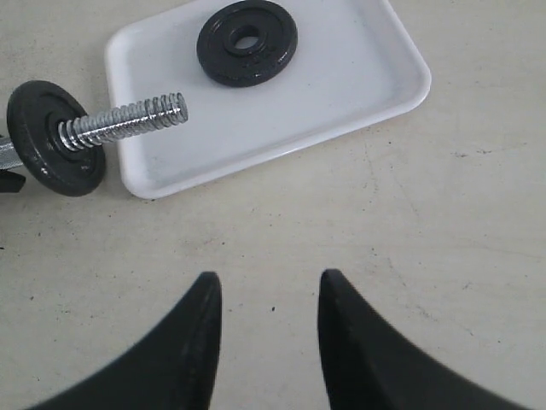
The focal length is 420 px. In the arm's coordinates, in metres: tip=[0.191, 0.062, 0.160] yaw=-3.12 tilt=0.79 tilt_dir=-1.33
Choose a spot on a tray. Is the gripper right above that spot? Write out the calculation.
Tray: pixel (357, 73)
Spot straight below the gripper: (321, 339)
Offset right in the picture ≈ 0.039 m
Offset up in the picture ≈ 0.211 m
Picture right, in the arm's axes = (cos(yaw), sin(yaw)) = (cos(-3.12), sin(-3.12)) = (-1.000, -0.022)
Picture up, in the arm's axes = (-sin(yaw), cos(yaw)) = (0.022, -1.000)
Move = offset right * picture right + offset up * picture up = 0.039 * (-1.000, -0.022) + 0.211 * (0.022, -1.000) = (-0.034, -0.212) m
New position = tip + move = (0.191, 0.062) + (-0.034, -0.212) = (0.157, -0.150) m
Distance to move = sqrt((-0.034)^2 + (-0.212)^2) = 0.215 m
Lined up (within 0.02 m)? 0.215 >= 0.02, so no
